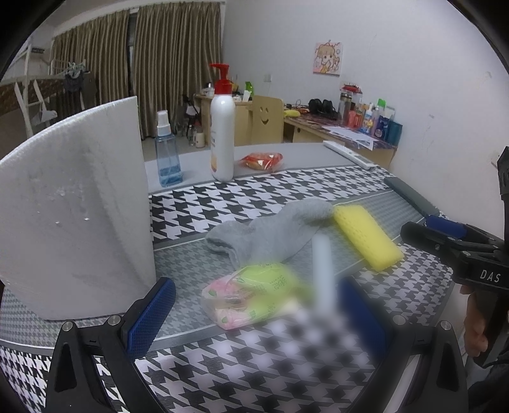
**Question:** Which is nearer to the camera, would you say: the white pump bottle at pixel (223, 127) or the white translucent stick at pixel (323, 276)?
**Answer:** the white translucent stick

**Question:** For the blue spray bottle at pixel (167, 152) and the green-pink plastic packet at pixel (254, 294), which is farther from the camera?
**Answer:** the blue spray bottle

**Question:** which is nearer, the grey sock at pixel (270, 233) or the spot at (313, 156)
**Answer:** the grey sock at pixel (270, 233)

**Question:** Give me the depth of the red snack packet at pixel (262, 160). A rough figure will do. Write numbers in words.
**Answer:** thirty-six centimetres

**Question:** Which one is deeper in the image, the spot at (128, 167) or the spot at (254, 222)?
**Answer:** the spot at (254, 222)

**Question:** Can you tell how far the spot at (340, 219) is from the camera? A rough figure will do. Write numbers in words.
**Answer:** twenty-five centimetres

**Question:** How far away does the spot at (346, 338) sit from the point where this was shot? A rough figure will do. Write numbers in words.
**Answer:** fourteen centimetres

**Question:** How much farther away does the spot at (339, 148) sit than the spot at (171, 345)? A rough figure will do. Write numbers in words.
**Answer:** thirty-nine centimetres

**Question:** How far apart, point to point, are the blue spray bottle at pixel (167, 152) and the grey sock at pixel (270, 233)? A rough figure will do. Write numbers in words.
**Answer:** twenty-one centimetres

